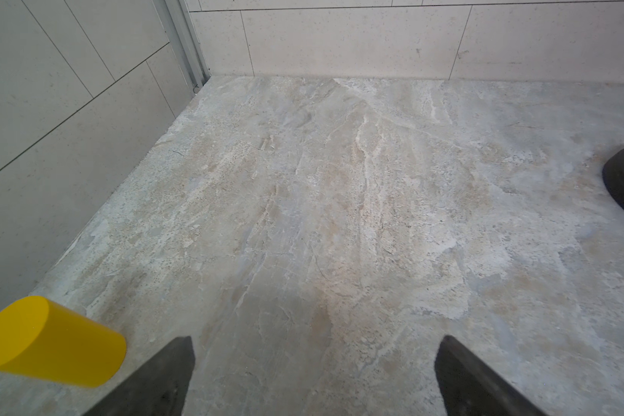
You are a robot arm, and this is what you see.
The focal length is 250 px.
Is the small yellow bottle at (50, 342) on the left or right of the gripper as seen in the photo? left
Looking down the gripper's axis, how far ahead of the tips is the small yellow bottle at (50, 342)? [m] 0.015
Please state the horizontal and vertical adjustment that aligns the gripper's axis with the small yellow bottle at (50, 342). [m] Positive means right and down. (-0.123, 0.020)
